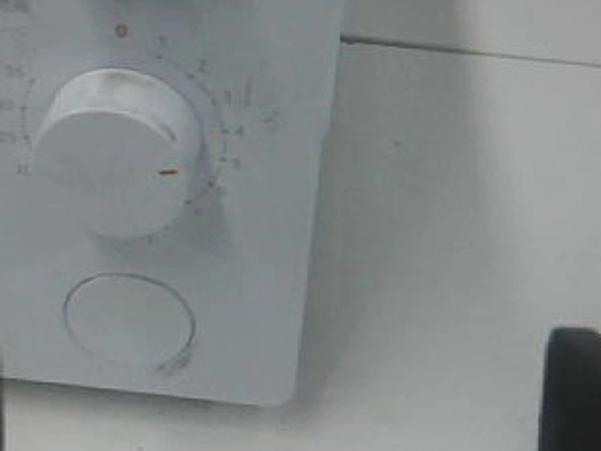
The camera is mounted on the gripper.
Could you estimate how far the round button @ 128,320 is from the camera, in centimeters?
28.1 centimeters

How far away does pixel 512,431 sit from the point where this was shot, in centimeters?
32.6 centimeters

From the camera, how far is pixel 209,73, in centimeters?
23.0 centimeters

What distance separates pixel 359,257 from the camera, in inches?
15.0 inches

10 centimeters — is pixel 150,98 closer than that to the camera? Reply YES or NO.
NO

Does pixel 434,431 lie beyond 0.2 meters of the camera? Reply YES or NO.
YES

